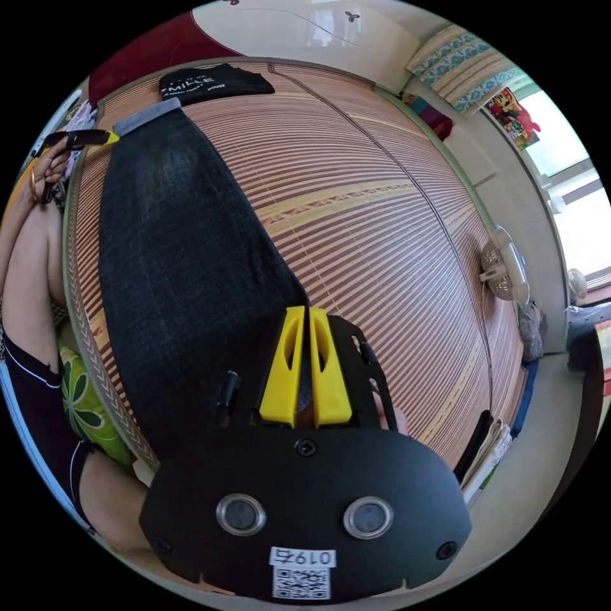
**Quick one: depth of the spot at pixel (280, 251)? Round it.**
around 27 centimeters

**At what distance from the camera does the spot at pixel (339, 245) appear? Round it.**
around 31 centimeters

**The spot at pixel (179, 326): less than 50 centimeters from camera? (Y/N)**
Y

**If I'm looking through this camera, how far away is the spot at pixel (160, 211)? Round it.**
around 21 centimeters

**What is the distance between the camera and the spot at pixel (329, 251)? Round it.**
around 30 centimeters

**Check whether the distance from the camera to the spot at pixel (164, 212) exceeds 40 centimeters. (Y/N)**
N

